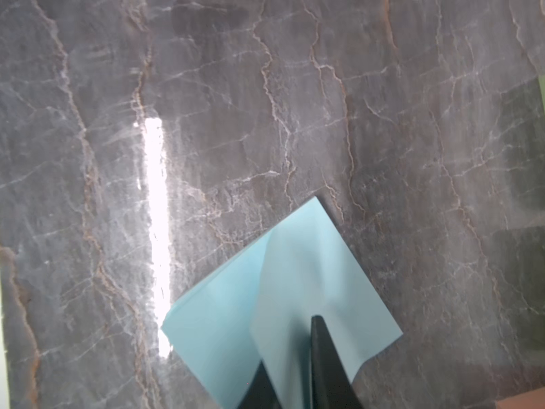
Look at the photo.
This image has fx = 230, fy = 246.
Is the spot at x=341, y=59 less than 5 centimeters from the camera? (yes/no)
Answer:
no
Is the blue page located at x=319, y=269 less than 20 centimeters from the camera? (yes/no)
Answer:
yes
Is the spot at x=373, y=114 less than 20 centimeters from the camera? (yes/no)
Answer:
yes
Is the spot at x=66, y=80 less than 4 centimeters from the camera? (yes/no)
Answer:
no
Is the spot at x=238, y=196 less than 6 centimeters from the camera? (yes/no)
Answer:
no
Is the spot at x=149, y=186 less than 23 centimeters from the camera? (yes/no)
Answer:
yes
